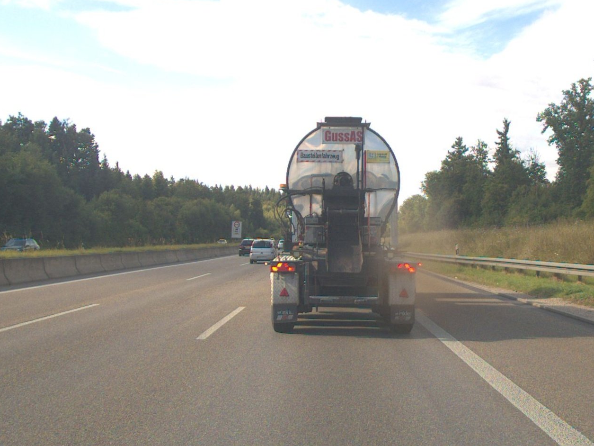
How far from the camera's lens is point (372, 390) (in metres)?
7.89

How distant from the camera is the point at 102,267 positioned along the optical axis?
1391 inches

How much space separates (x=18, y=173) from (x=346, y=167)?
217 feet

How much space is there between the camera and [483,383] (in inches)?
323

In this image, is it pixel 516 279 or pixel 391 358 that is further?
pixel 516 279

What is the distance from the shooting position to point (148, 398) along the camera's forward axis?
732cm

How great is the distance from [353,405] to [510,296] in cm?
1612

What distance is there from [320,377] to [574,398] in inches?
108

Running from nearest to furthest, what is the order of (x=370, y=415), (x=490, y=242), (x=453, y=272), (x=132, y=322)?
(x=370, y=415)
(x=132, y=322)
(x=453, y=272)
(x=490, y=242)

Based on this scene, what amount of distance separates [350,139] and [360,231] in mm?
1562

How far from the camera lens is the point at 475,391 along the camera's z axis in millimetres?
7835

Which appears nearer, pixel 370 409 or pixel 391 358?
pixel 370 409

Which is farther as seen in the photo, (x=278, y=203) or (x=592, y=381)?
(x=278, y=203)

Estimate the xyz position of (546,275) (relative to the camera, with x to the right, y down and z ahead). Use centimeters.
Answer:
(882, 174, 2658)

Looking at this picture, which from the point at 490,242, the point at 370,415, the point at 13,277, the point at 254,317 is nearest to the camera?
the point at 370,415

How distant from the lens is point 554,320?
592 inches

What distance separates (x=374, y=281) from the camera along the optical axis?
13.7m

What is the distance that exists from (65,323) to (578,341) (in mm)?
8919

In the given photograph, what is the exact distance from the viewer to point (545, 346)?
11.4 meters

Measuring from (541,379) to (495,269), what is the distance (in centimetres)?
2492

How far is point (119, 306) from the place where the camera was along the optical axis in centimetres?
1769

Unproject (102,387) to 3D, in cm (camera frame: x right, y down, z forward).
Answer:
(-202, 163, 803)

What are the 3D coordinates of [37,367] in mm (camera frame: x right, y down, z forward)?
(-3081, 1633, 9209)
